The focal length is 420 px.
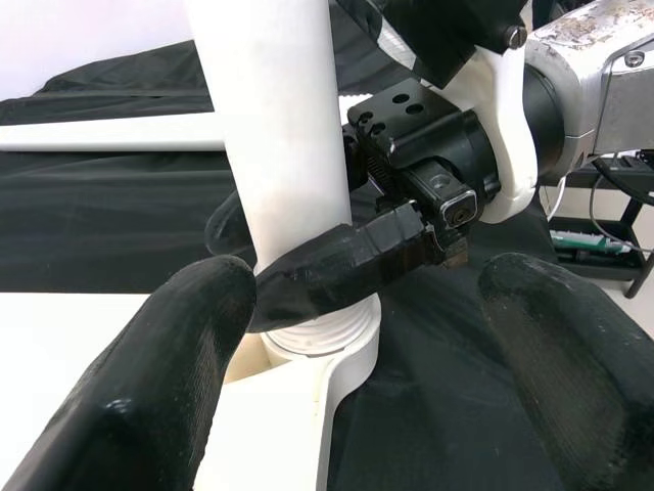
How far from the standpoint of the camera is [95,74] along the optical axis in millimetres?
584

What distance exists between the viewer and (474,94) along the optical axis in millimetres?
128

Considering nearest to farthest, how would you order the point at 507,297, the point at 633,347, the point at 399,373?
the point at 633,347
the point at 507,297
the point at 399,373

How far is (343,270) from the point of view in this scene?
127 mm

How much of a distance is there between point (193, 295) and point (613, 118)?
160 millimetres

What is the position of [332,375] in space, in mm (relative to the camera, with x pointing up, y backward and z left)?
(-57, -179, -1)

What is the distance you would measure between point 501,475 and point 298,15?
18.6cm

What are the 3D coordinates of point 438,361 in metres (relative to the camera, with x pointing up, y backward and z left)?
(-0.060, -0.213, -0.056)

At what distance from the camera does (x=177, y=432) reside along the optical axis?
0.062 meters

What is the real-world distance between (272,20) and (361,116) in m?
0.050

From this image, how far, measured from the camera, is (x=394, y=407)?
7.81 inches

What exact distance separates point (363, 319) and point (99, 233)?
0.244 m

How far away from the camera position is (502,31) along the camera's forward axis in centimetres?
9.9

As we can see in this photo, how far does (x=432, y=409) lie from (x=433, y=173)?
12.1cm

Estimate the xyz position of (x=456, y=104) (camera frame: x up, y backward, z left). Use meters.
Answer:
(0.047, -0.138, -0.042)

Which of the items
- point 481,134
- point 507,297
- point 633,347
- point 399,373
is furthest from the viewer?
point 399,373

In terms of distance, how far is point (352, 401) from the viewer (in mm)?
203

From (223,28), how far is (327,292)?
79mm

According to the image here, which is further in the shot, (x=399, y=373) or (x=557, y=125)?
(x=399, y=373)

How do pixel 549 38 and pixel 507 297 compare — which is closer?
pixel 507 297

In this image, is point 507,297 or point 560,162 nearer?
point 507,297

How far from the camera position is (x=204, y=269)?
88 millimetres

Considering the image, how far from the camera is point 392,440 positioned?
187 mm
